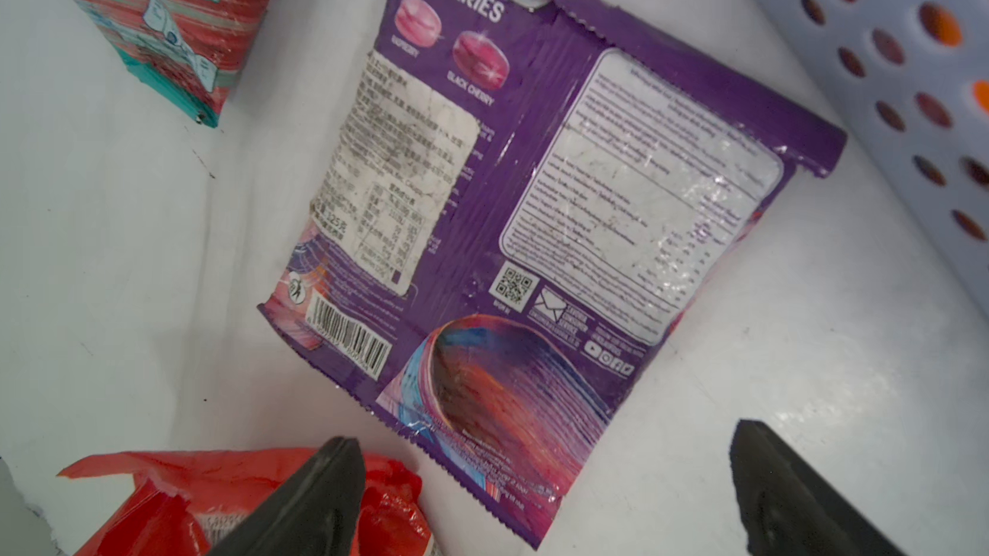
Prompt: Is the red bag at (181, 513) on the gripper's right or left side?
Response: left

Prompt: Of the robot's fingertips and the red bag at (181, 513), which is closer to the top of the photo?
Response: the robot's fingertips

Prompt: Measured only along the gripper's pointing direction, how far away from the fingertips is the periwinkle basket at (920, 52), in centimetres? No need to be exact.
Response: 2 cm

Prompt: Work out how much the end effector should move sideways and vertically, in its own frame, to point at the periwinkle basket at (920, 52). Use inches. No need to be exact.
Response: right 3 in / up 3 in

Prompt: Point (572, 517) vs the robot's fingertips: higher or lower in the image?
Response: lower

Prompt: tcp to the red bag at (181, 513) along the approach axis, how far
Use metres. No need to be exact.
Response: 0.02 m

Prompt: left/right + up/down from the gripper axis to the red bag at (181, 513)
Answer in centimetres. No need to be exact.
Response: left 12 cm / down 6 cm

